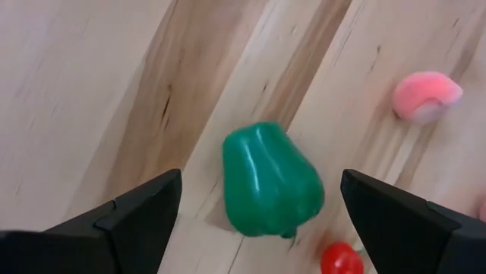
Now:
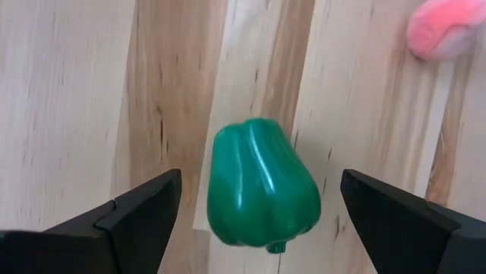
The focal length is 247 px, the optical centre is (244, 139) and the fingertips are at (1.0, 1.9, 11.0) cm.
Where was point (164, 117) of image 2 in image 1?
[172, 95]
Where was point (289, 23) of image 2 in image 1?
[305, 53]
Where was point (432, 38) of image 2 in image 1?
[412, 102]
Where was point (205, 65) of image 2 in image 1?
[223, 62]
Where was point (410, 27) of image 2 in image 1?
[397, 89]
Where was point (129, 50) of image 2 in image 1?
[159, 25]
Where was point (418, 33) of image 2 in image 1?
[403, 95]
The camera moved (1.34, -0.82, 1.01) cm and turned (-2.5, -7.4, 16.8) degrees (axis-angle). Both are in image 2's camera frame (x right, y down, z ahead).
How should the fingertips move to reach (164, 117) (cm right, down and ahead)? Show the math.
In image 1: (172, 95)
Lens distortion: small
Corrected for the turn = (172, 95) rotated by (2.5, 7.4, -16.8) degrees = (194, 103)
Parallax in x = 194 - 164 = 30 px
Pixels from centre = 194 - 244 = -50 px
Depth = (focal length · move right - pixels from centre · move ahead) / parallax = (247 · 1.34 - (-50) · 1.01) / 30 = (330.98 - (-50.5)) / 30 = 381.48 / 30 = 12.7 cm
Right of the camera = (x - centre x) · depth / focal length = (164 - 244) · 12.7 / 247 = -4.1 cm
Down from the camera = (y - centre y) · depth / focal length = (117 - 139) · 12.7 / 247 = -1.1 cm
Offset = (right, down, depth) - fingertips = (-4.1, -1.1, 12.7) - (1.0, 1.9, 11.0) = (-5.1, -3.0, 1.7) cm
Would closing now pinch that exact spot? no
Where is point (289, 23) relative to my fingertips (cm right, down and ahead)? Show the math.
In image 1: (305, 53)
Lens distortion: small
Corrected for the turn = (305, 53) rotated by (2.5, 7.4, -16.8) degrees = (310, 18)
Parallax in x = 310 - 289 = 21 px
Pixels from centre = 310 - 244 = 66 px
Depth = (focal length · move right - pixels from centre · move ahead) / parallax = (247 · 1.34 - 66 · 1.01) / 21 = (330.98 - 66.66) / 21 = 264.32 / 21 = 12.6 cm
Right of the camera = (x - centre x) · depth / focal length = (289 - 244) · 12.6 / 247 = 2.3 cm
Down from the camera = (y - centre y) · depth / focal length = (23 - 139) · 12.6 / 247 = -5.9 cm
Offset = (right, down, depth) - fingertips = (2.3, -5.9, 12.6) - (1.0, 1.9, 11.0) = (1.3, -7.8, 1.6) cm
Would closing now pinch that exact spot? no
